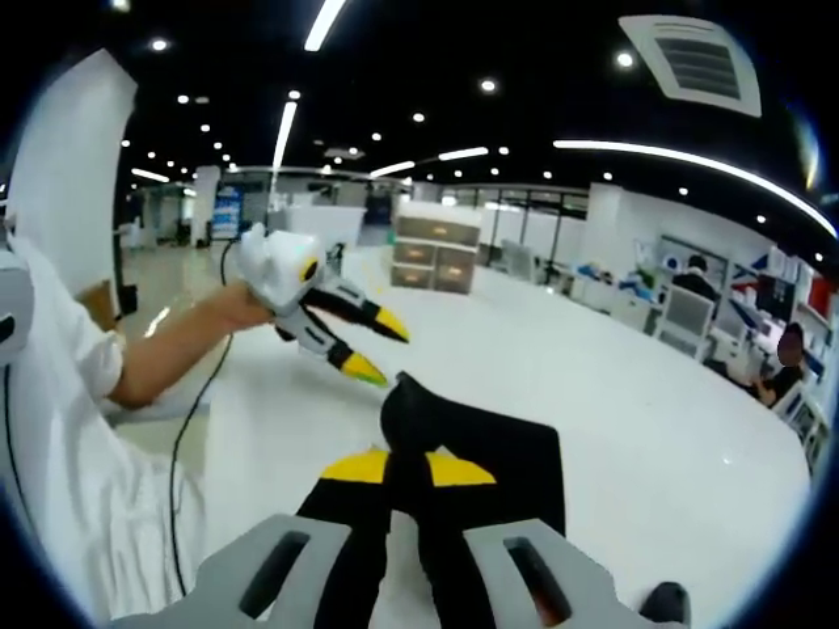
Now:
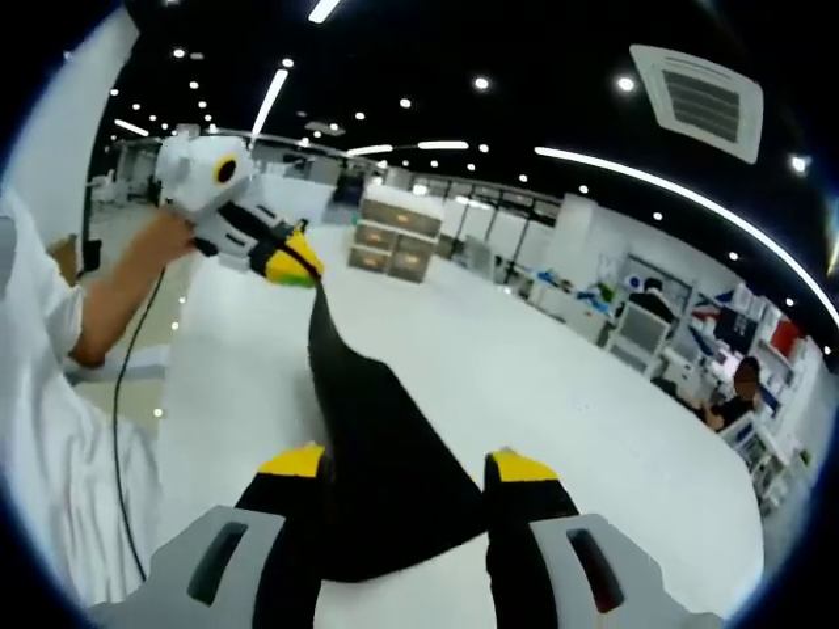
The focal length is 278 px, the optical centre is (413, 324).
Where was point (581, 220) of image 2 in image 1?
[610, 208]
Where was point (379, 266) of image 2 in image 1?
[422, 282]
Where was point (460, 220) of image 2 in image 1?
[493, 226]
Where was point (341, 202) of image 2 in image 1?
[373, 223]
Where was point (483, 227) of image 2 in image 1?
[516, 230]
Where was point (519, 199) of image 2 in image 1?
[547, 197]
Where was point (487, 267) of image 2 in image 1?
[527, 270]
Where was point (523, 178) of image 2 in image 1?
[548, 175]
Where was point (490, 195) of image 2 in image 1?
[518, 197]
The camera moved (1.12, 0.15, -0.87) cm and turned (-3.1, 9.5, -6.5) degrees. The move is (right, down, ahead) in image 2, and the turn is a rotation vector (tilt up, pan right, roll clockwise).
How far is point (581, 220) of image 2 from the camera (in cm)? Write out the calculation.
In image 1: (610, 208)
Lens distortion: too large to triangulate
Estimated depth ≈ 427.1 cm
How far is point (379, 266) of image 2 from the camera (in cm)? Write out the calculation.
In image 1: (422, 282)
Lens distortion: small
Corrected for the turn = (422, 282) rotated by (3.1, -9.5, 6.5) degrees = (381, 265)
Parallax in x = 381 − 379 = 2 px, too small to triangulate
Estimated depth ≈ 76.6 cm
